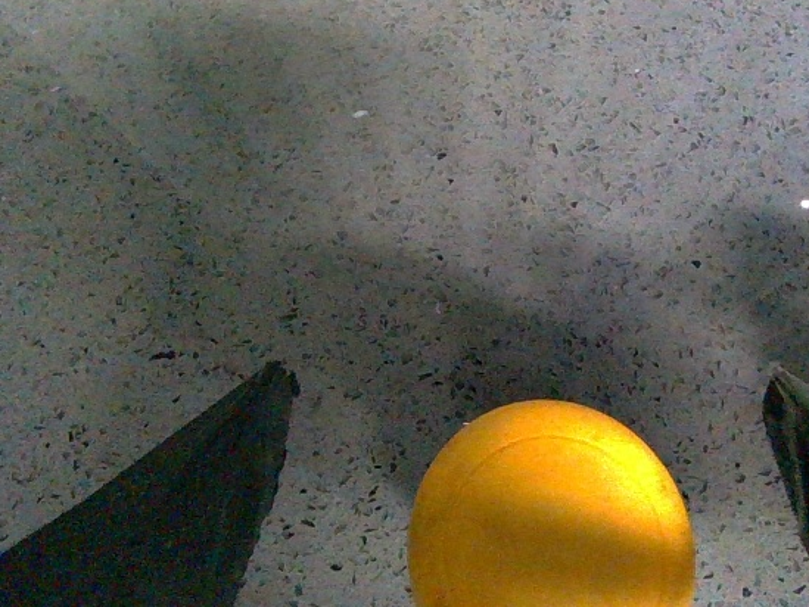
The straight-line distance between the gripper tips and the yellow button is 1.0 in.
